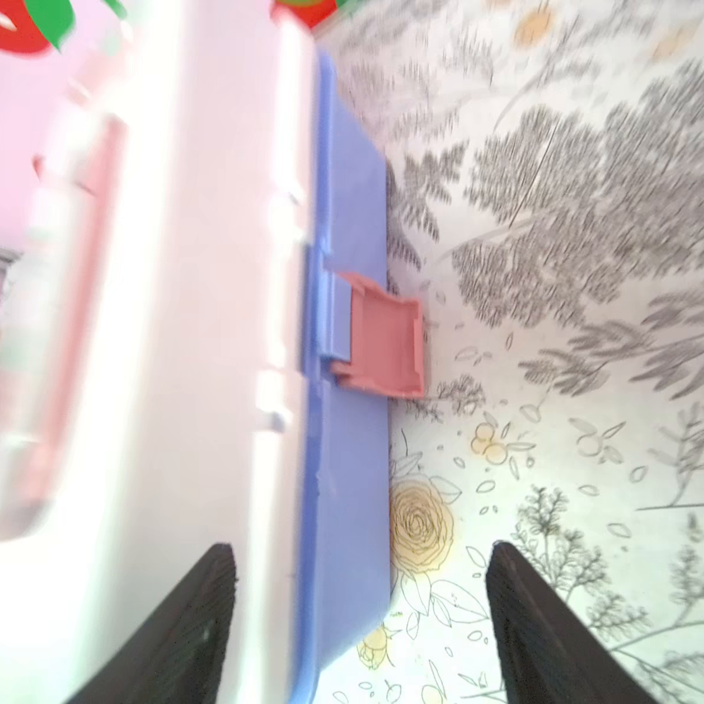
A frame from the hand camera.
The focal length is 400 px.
(1) Hey, is the hand aimed at the salmon-pink plastic latch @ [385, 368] to within about 3 cm? Write 1 for yes and 0 for no.
Solution: 1
(2) How far forward is the salmon-pink plastic latch, measured from the fingertips along where the gripper points (cm)?
Solution: That'd be 9.6 cm.
